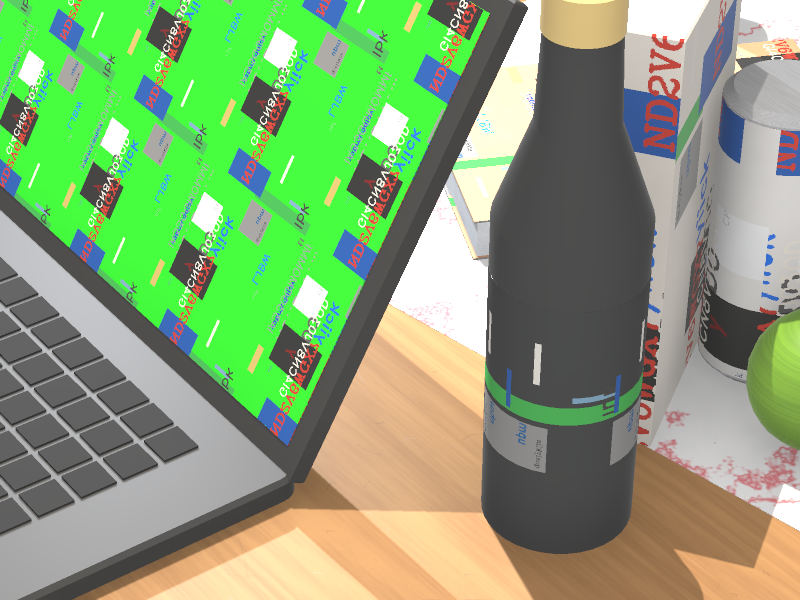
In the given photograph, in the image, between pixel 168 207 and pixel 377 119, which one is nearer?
pixel 377 119

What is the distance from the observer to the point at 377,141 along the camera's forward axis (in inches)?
34.08

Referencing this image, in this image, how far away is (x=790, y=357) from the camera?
2.884 feet

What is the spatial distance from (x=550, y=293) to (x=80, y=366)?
0.242 metres

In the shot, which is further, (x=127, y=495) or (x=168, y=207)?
(x=168, y=207)

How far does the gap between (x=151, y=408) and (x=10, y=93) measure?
8.22 inches

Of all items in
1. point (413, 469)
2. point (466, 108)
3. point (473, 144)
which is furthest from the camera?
point (473, 144)

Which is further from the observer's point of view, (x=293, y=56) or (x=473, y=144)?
(x=473, y=144)

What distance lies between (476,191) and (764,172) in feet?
0.610

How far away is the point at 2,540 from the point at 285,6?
0.811 ft

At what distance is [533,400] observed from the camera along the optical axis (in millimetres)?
818

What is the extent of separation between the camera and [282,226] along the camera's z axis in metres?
0.897

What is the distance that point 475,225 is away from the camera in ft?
3.343

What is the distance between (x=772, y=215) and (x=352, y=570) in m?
0.222

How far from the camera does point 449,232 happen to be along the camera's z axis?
1.042 m

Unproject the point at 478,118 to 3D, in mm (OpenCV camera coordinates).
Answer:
(39, -89, 1086)

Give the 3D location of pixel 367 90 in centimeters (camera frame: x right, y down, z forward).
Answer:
(-1.3, -8.3, 87.3)

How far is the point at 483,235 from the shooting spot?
40.08 inches

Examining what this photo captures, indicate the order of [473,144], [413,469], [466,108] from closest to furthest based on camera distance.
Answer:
[466,108], [413,469], [473,144]

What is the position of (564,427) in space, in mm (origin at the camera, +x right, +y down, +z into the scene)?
(61, 47, 822)

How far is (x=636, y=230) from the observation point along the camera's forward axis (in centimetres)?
78.5

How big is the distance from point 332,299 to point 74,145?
190 mm

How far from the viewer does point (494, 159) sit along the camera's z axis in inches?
41.54
